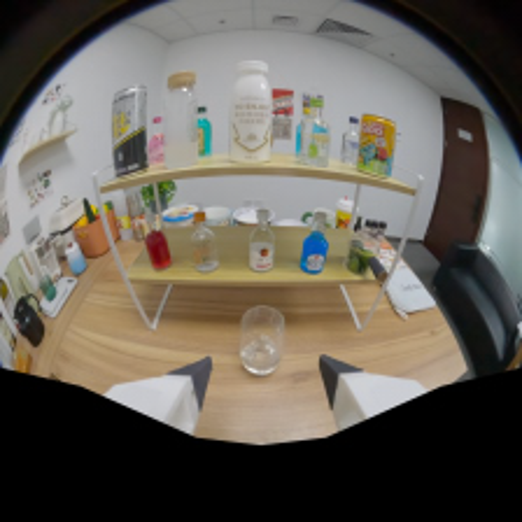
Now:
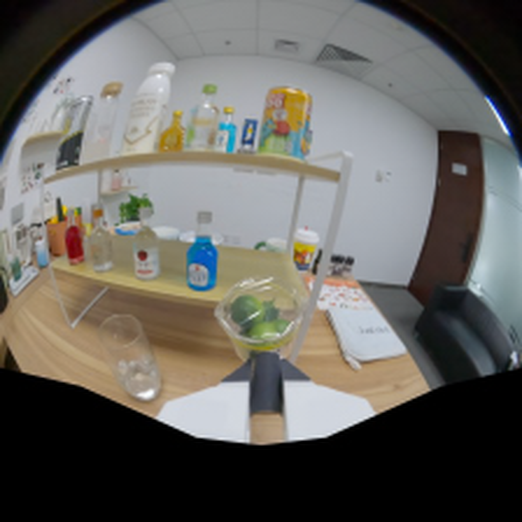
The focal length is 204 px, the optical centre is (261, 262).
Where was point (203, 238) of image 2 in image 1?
[319, 233]
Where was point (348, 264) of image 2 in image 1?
[381, 228]
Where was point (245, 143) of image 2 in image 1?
hidden
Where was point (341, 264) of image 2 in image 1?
[376, 229]
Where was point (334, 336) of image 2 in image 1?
[385, 294]
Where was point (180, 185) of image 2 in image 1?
hidden
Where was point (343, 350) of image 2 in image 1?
[394, 305]
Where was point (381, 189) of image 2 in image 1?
hidden
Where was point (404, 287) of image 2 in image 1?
[420, 241]
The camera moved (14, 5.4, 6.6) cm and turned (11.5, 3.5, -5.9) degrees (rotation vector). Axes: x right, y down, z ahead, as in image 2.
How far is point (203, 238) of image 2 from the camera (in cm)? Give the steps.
Match in image 1: (319, 233)
Lens distortion: small
With the camera's turn undone = (319, 233) rotated by (-11.5, -3.5, 5.9) degrees = (306, 280)
Shift in x = 306 - 203 = 103 px
Pixels from centre = 306 - 261 = 45 px
Depth = (focal length * move right - pixels from centre * move ahead) / shift = (204 * 14 - 45 * 6.6) / 103 = (2856 - 297) / 103 = 2559 / 103 = 24.8 cm
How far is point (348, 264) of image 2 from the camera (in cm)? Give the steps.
Match in image 1: (381, 228)
Lens distortion: too large to triangulate
Depth ≈ 72.4 cm
